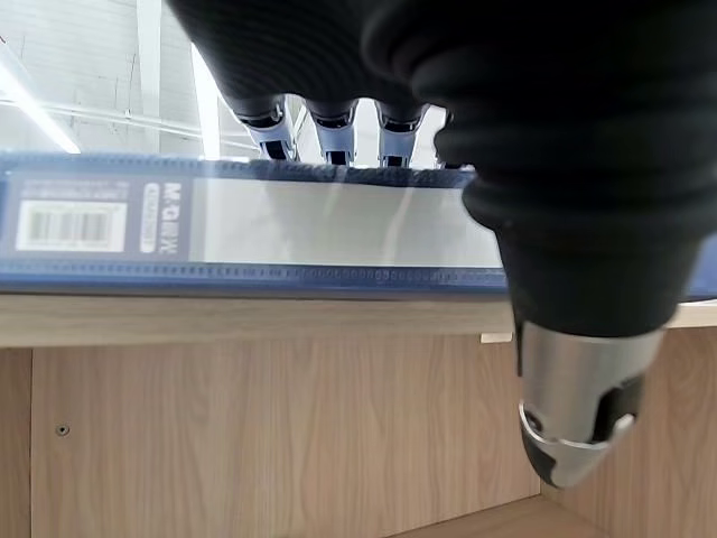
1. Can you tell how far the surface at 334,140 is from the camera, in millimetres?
Its depth is about 155 millimetres.
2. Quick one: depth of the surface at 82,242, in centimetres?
Maybe 10 centimetres.
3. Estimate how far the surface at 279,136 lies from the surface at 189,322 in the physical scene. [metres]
Around 0.08 metres, point to point.
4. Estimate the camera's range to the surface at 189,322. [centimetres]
The depth is 13 centimetres.
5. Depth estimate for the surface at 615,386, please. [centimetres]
Its depth is about 7 centimetres.
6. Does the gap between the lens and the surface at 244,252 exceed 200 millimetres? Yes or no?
no
